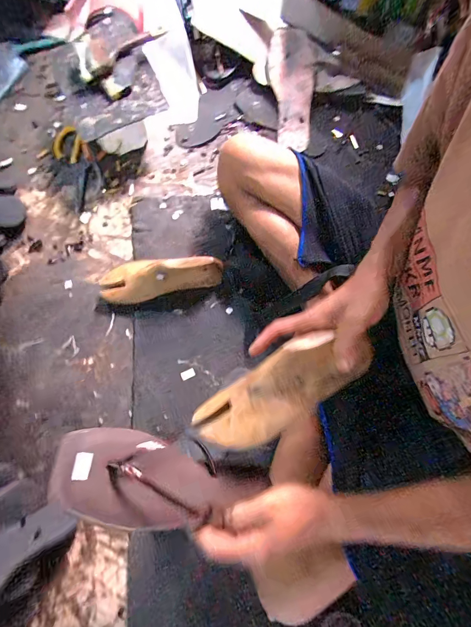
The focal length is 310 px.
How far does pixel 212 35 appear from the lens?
68.0 cm

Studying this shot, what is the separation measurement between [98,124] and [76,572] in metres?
0.781

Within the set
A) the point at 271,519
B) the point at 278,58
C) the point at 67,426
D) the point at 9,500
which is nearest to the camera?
the point at 271,519

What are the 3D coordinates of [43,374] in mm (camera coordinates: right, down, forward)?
(-362, 114, 585)

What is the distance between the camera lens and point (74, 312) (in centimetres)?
59.9

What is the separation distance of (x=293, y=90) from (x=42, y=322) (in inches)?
27.92

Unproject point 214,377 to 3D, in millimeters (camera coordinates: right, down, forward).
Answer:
(-38, 117, 564)

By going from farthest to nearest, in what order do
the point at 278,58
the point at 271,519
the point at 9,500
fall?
the point at 278,58 > the point at 9,500 > the point at 271,519

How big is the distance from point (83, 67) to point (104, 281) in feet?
1.306

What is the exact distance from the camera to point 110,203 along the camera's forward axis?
0.654 metres

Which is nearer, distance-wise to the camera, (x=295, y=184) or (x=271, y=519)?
(x=271, y=519)

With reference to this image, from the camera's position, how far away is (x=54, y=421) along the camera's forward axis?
56.6cm

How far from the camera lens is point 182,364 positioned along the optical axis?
1.882ft

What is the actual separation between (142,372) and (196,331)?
126 millimetres

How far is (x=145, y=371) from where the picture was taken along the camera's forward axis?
580mm

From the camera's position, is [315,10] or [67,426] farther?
[315,10]

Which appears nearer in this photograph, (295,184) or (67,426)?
(295,184)

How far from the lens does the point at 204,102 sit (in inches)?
27.54

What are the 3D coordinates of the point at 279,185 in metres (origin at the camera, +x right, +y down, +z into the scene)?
(0.069, -0.203, 0.492)

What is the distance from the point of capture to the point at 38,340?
0.594m

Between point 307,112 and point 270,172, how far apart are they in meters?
0.308

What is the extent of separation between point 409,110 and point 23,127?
85.9 cm

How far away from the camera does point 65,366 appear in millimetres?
588
